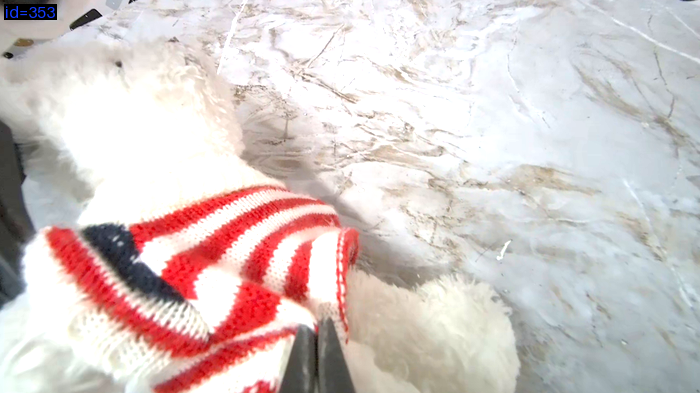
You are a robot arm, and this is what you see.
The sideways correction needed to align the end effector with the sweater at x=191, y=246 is 4.3 cm to the left.
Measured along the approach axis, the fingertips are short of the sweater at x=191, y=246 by 1.7 cm.
